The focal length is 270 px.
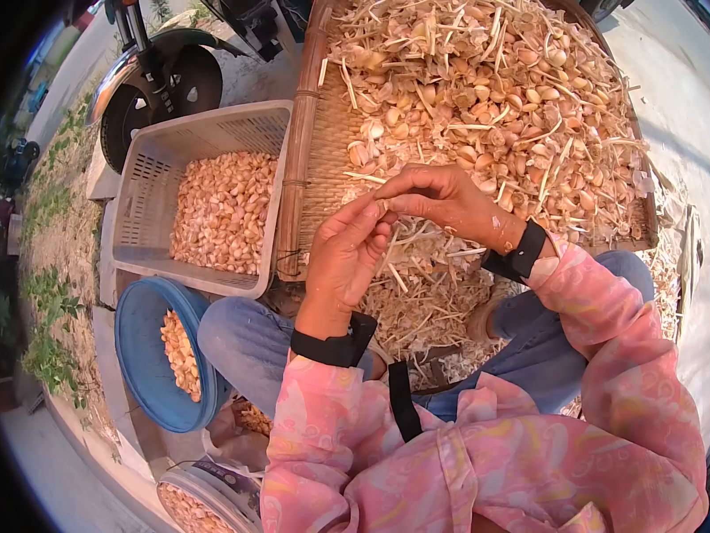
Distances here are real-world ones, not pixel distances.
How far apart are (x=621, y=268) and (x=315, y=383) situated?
390 mm

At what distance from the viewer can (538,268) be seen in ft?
0.721

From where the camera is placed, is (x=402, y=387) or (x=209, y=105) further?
(x=209, y=105)

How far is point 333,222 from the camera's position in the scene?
281 millimetres

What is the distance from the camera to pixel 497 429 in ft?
0.680

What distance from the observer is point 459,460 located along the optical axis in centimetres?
18.7

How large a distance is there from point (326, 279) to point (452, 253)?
20.9 cm

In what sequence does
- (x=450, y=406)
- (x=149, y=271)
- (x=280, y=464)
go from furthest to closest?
(x=149, y=271)
(x=450, y=406)
(x=280, y=464)

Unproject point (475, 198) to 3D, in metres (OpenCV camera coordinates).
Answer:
(0.110, -0.064, 0.229)

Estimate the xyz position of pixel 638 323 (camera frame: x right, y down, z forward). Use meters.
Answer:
(0.266, 0.053, 0.147)

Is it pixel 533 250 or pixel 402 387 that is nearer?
pixel 533 250

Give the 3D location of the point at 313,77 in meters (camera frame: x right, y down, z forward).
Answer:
(-0.072, -0.280, 0.333)

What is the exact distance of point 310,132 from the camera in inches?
13.84

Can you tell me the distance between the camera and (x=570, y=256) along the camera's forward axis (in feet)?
0.677

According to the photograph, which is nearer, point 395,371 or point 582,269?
point 582,269

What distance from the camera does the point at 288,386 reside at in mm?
259

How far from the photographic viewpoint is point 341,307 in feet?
0.862

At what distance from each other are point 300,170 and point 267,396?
0.322 metres

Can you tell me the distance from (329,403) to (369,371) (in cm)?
31.2

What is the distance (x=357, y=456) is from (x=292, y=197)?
373mm

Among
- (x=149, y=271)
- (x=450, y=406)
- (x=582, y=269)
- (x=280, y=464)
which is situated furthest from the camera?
(x=149, y=271)

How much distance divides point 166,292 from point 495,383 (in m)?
0.558

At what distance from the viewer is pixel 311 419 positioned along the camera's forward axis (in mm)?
252
